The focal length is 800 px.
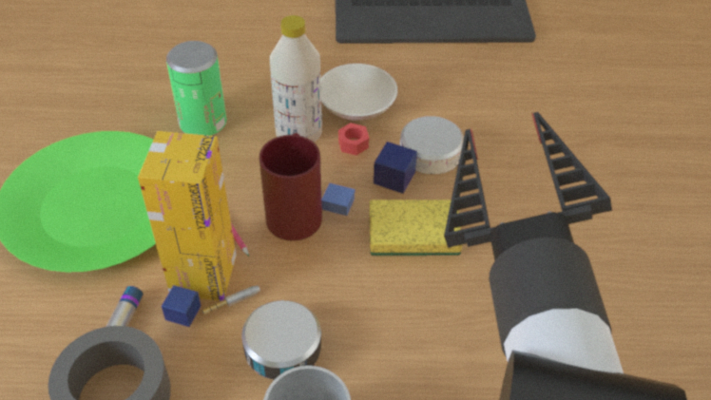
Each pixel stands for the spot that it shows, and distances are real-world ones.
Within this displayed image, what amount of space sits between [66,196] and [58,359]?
0.905ft

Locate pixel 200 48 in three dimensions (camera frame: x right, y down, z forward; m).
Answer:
(-0.203, -0.198, 1.046)

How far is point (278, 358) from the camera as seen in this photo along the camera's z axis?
33.06 inches

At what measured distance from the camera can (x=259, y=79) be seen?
1.196m

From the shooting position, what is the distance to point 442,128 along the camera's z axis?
1077 mm

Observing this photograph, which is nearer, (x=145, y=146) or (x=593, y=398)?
(x=593, y=398)

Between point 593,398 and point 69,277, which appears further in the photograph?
point 69,277

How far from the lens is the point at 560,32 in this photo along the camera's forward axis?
4.207 feet

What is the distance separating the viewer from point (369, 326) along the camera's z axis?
909 millimetres

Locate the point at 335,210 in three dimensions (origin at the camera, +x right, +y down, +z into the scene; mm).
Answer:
(-26, 13, 1017)

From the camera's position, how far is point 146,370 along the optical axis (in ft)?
2.671

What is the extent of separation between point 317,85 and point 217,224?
27.0 cm

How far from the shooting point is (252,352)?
0.845 meters

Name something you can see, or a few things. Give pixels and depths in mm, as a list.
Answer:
- block [181,306]: 887 mm
- box [189,212]: 814 mm
- mug [291,194]: 926 mm
- sponge [410,227]: 974 mm

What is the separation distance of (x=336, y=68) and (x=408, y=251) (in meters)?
0.334

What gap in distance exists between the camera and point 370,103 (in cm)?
115.7

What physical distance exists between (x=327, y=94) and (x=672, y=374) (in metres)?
0.587
